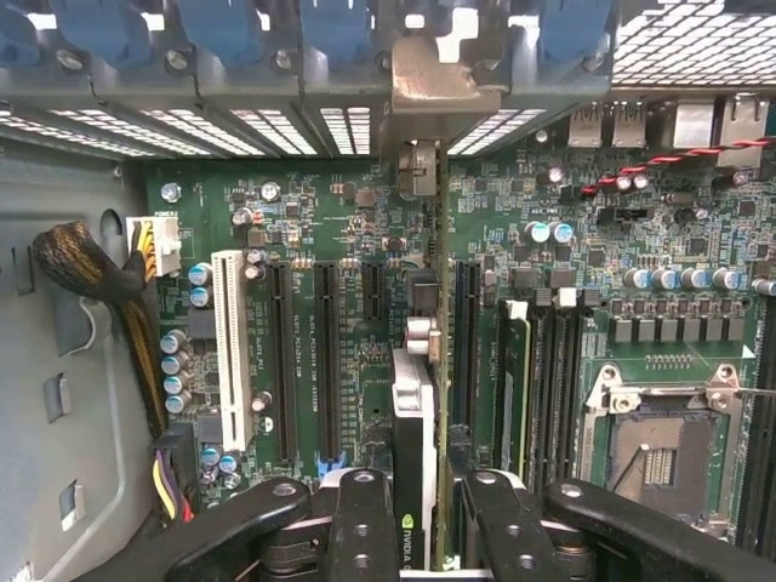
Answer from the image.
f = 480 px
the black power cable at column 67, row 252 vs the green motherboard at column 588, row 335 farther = The green motherboard
